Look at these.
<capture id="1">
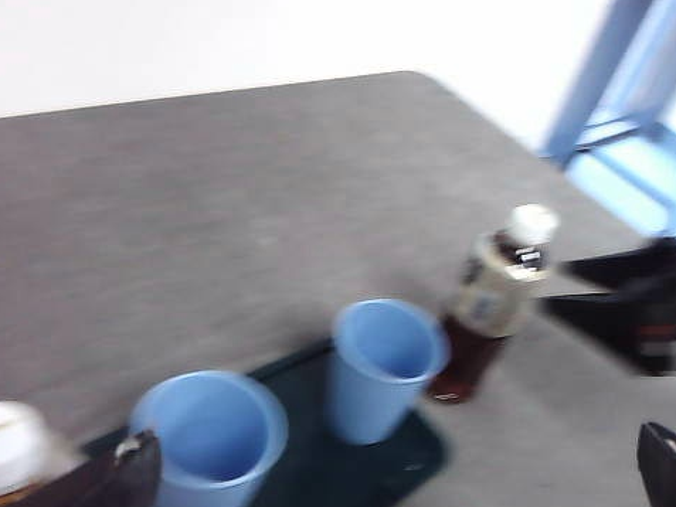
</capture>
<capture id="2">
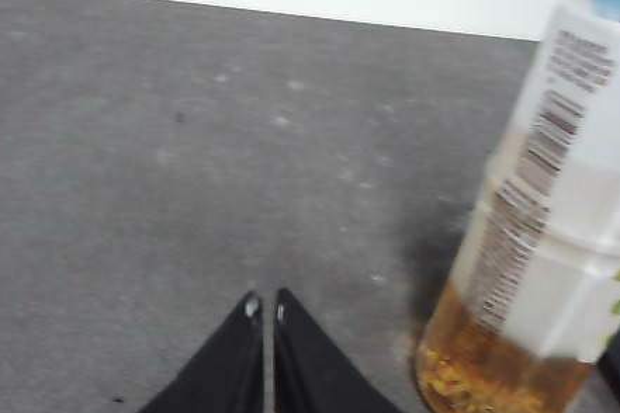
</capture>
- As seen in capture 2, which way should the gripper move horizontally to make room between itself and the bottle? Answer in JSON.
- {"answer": "left"}
